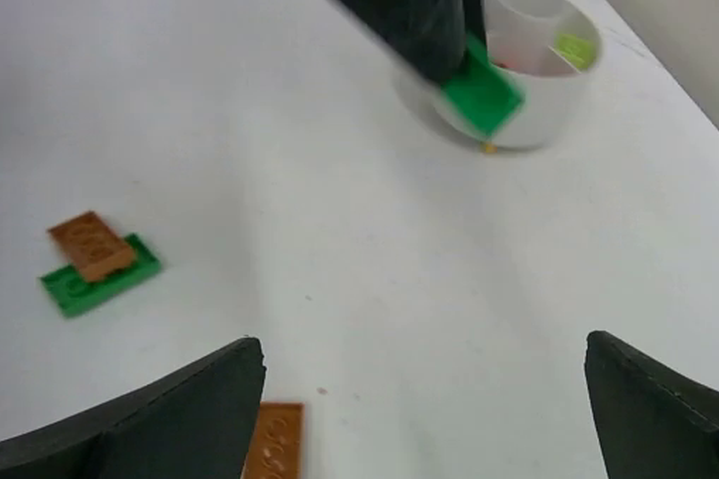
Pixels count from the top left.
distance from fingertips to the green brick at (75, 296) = 30 cm
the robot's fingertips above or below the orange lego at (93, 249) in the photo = below
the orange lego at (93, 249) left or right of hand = left
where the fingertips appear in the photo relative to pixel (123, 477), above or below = above
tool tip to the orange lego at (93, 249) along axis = 16 cm
